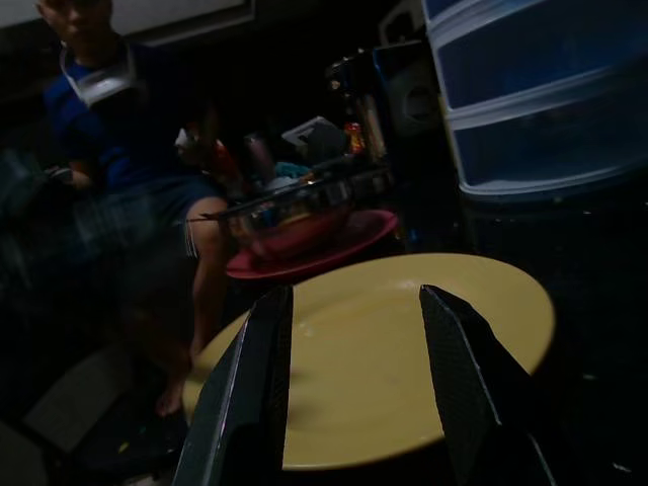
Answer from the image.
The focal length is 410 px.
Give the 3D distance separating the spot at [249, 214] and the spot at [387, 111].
Around 433 mm.
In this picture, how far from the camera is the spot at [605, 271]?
Around 257 mm.
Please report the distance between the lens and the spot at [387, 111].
Around 774 mm.
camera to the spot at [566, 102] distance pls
Around 417 mm.
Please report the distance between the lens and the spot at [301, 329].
Around 301 mm.
